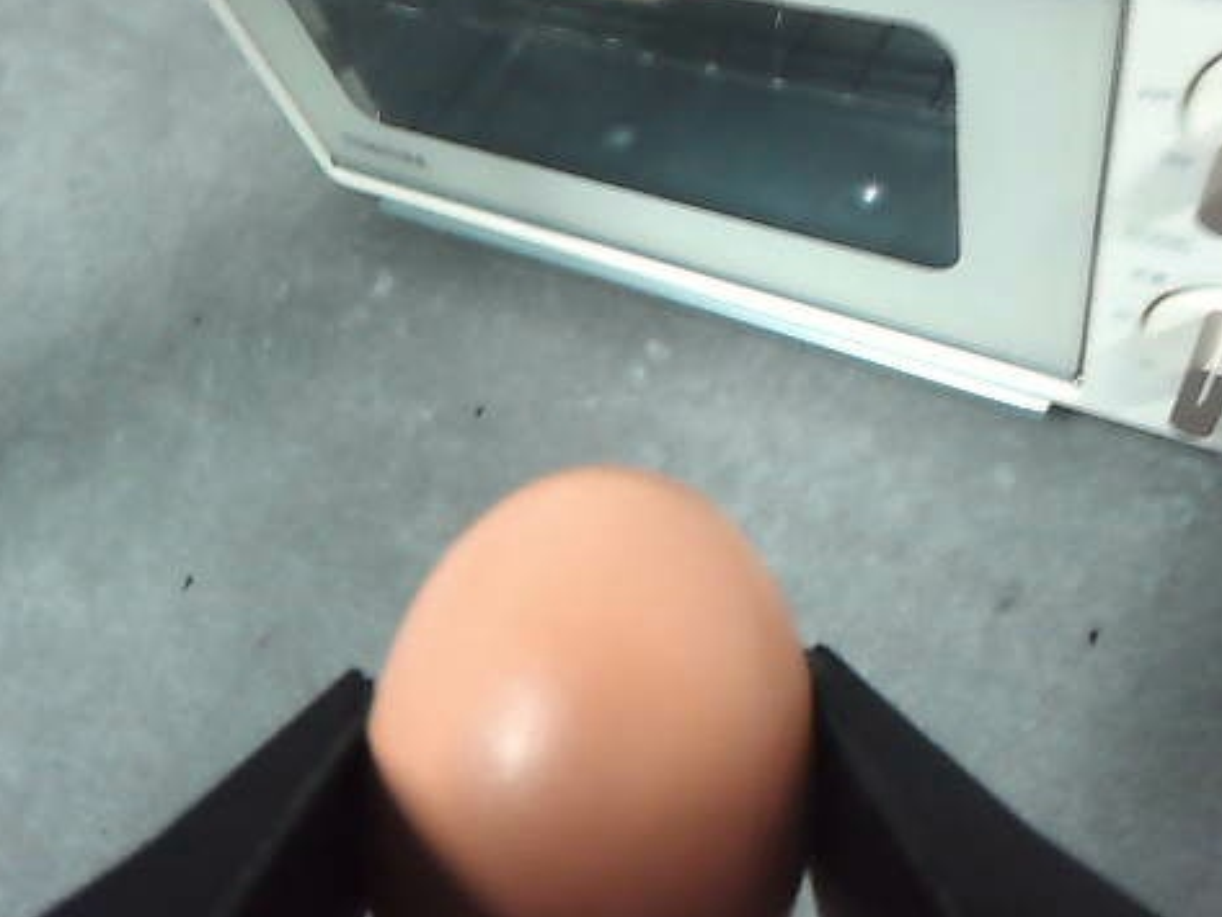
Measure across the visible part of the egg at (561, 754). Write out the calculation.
Actual span ~ 3.8 cm
Edges: (373, 754), (809, 754)
Apparent span = 809 - 373 = 436 px
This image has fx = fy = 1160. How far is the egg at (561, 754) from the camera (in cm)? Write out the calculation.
Depth = focal length * actual span / apparent span = 1160 * 3.8 / 436 = 10.1 cm
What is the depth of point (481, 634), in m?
0.100
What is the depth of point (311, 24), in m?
0.402
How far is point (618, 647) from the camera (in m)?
0.096
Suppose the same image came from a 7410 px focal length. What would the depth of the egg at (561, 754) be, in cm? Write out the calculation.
Depth = focal length * actual span / apparent span = 7410 * 3.8 / 436 = 64.6 cm
